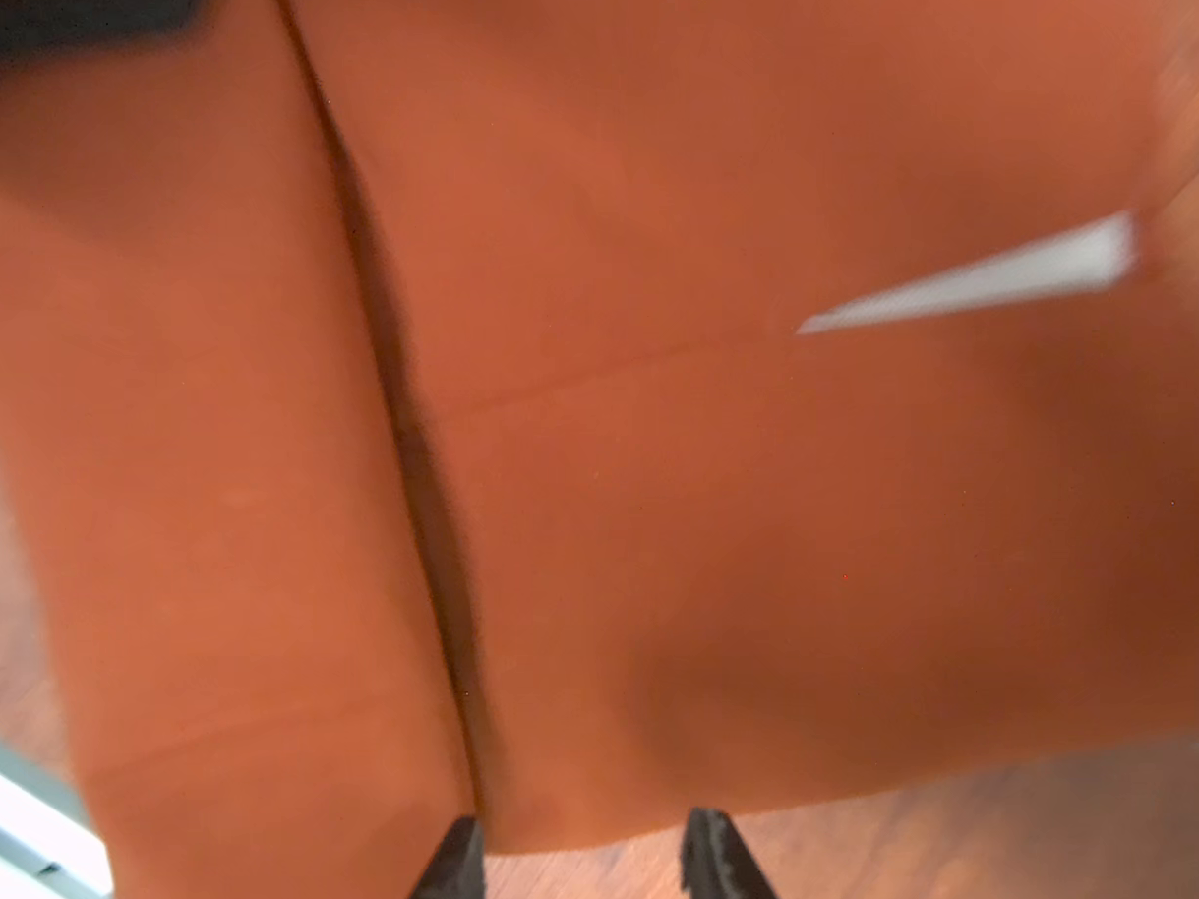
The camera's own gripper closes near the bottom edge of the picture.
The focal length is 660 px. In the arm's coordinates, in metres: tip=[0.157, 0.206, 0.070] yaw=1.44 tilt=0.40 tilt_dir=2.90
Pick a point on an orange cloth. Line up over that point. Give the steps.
Orange cloth: at (873, 558)
Where the gripper would land: (597, 692)
Offset right in the image ≈ 0.068 m
Offset up in the image ≈ 0.029 m
Image right, in the arm's axes = (cos(yaw), sin(yaw)) = (cos(1.44), sin(1.44)) = (0.130, 0.991)
Image up, in the arm's axes = (-sin(yaw), cos(yaw)) = (-0.991, 0.130)
Move = offset right × image right + offset up × image up = 0.068 × (0.130, 0.991) + 0.029 × (-0.991, 0.130) = (-0.020, 0.071) m
Goal = tip + move = (0.157, 0.206) + (-0.020, 0.071) = (0.137, 0.277) m
Distance to move = √((-0.020)² + 0.071²) = 0.074 m
Lined up before the move (within 0.02 m)? 0.074 ≥ 0.02, so no
